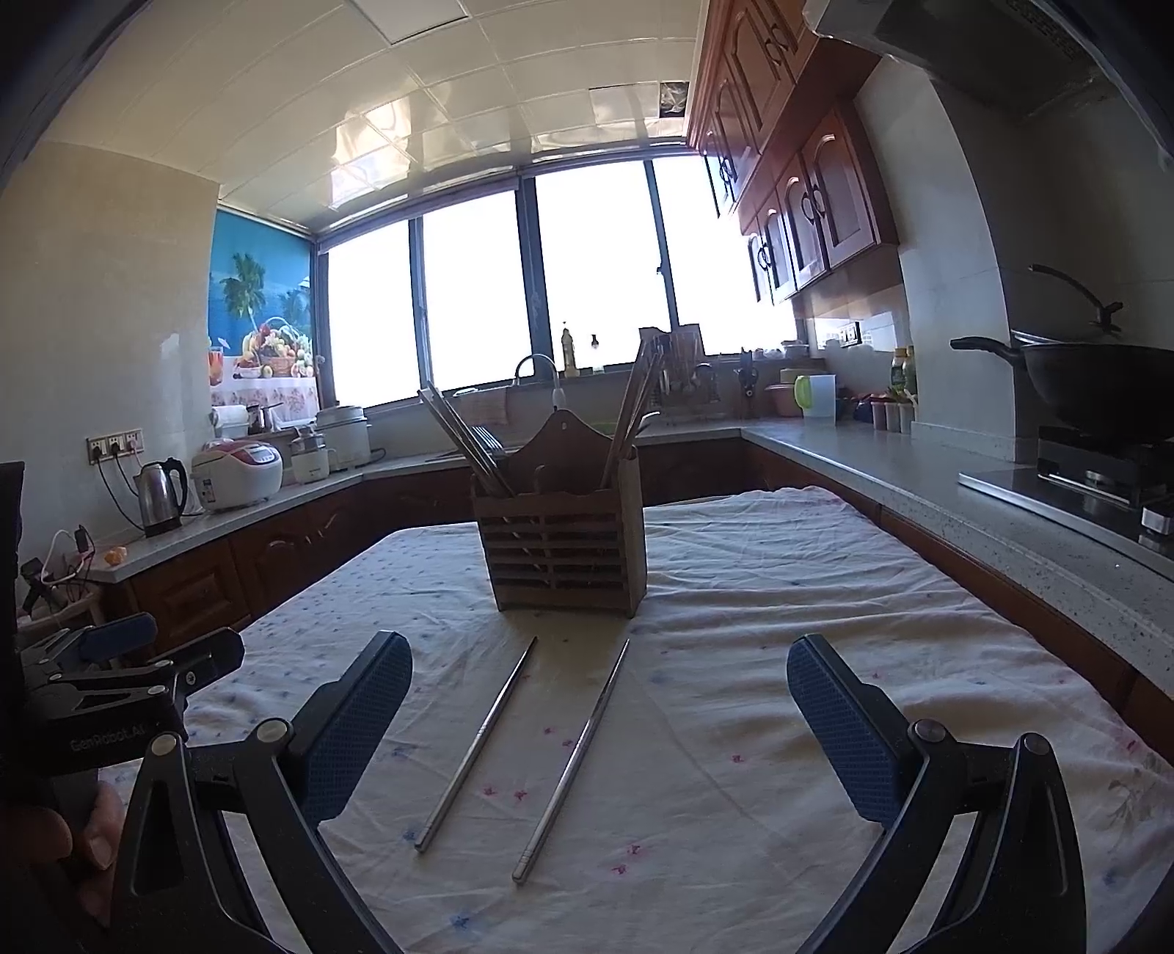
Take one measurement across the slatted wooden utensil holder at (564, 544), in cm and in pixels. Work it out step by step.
Real span ~ 19.2 cm
Edge pixels: (551, 414), (564, 609)
Apparent span = sqrt((564 - 551)**2 + (609 - 414)**2) = 195 px
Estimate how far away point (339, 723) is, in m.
0.07
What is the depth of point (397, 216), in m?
2.02
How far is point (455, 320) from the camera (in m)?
2.20
